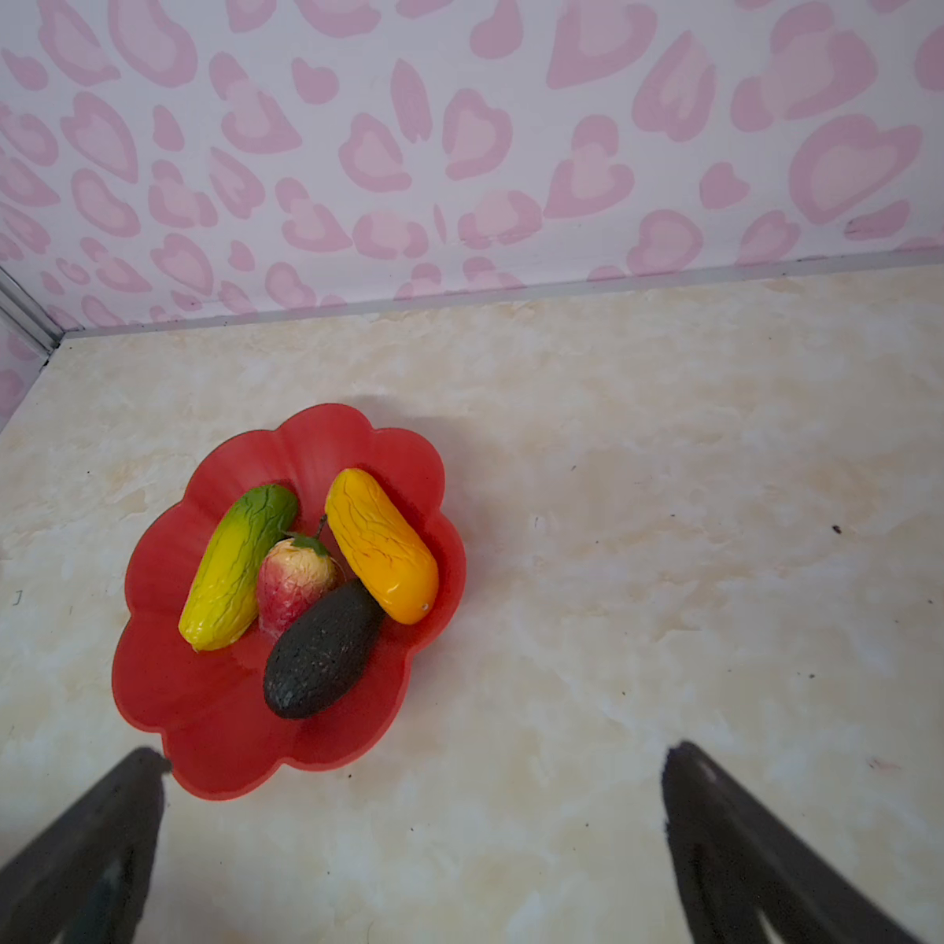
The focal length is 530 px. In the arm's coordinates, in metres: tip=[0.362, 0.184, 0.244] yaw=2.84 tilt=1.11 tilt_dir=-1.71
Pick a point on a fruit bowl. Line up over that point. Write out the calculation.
Fruit bowl: pixel (189, 696)
Spot straight below the gripper: (543, 837)
Gap right in the image: about -0.216 m
Gap up in the image: about 0.076 m
Image right, in the arm's axes = (cos(yaw), sin(yaw)) = (cos(2.84), sin(2.84)) = (-0.955, 0.297)
Image up, in the arm's axes = (-sin(yaw), cos(yaw)) = (-0.297, -0.955)
Move = gap right * image right + gap up * image up = -0.216 * (-0.955, 0.297) + 0.076 * (-0.297, -0.955) = (0.184, -0.137) m
Goal = tip + move = (0.362, 0.184) + (0.184, -0.137) = (0.546, 0.047) m
Length of the move = sqrt(0.184^2 + (-0.137)^2) = 0.229 m
Already lined up (within 0.02 m)? 0.229 >= 0.02, so no
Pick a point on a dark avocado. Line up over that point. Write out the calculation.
Dark avocado: pixel (315, 663)
Spot straight below the gripper: (543, 837)
Gap right in the image: about -0.115 m
Gap up in the image: about 0.081 m
Image right, in the arm's axes = (cos(yaw), sin(yaw)) = (cos(2.84), sin(2.84)) = (-0.955, 0.297)
Image up, in the arm's axes = (-sin(yaw), cos(yaw)) = (-0.297, -0.955)
Move = gap right * image right + gap up * image up = -0.115 * (-0.955, 0.297) + 0.081 * (-0.297, -0.955) = (0.086, -0.112) m
Goal = tip + move = (0.362, 0.184) + (0.086, -0.112) = (0.448, 0.072) m
Length of the move = sqrt(0.086^2 + (-0.112)^2) = 0.141 m
Already lined up (within 0.02 m)? 0.141 >= 0.02, so no
